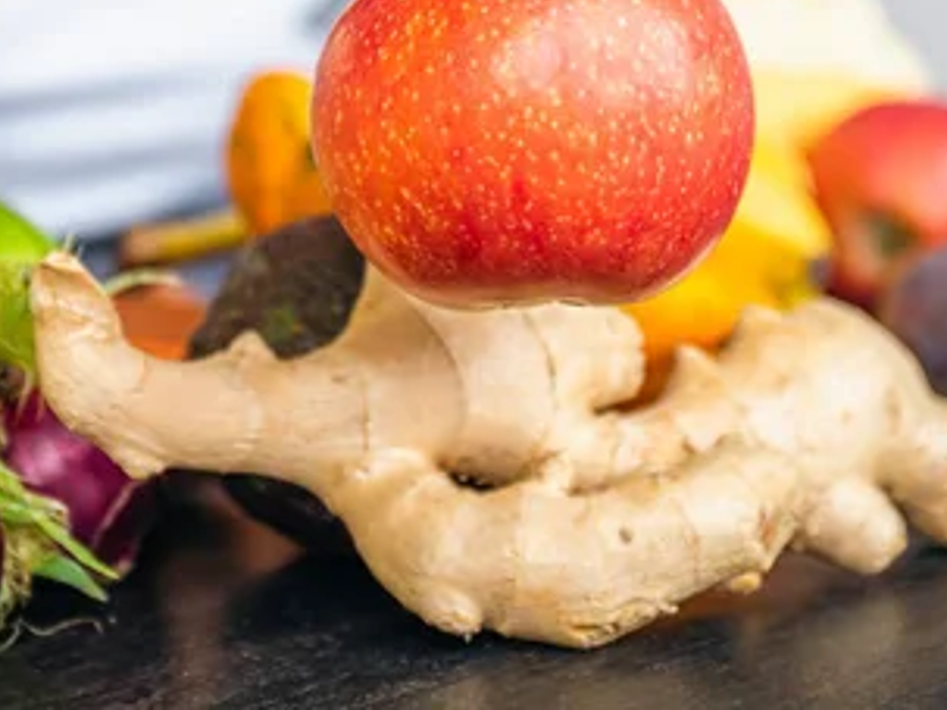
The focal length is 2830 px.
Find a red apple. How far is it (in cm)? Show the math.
Location: (536, 123)
Opposite edges: (314, 142), (751, 107)
Apparent span = √((751 − 314)² + (142 − 107)²) = 438 px
Actual span ≈ 7.3 cm
Depth = focal length × actual span ÷ apparent span = 2830 × 7.3 ÷ 438 = 47.2 cm
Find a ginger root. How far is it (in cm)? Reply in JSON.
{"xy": [548, 451], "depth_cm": 52.2}
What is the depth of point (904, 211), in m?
0.802
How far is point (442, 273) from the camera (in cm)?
47.8
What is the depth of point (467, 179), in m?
0.467
